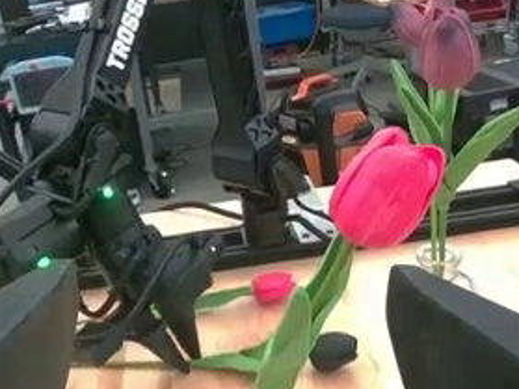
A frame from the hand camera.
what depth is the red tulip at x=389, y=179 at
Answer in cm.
21.4 cm.
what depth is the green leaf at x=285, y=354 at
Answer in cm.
24.1 cm.
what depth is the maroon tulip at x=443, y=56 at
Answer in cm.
33.8 cm.
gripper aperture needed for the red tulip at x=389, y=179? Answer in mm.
33 mm.
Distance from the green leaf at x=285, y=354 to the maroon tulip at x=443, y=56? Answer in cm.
20.0 cm.
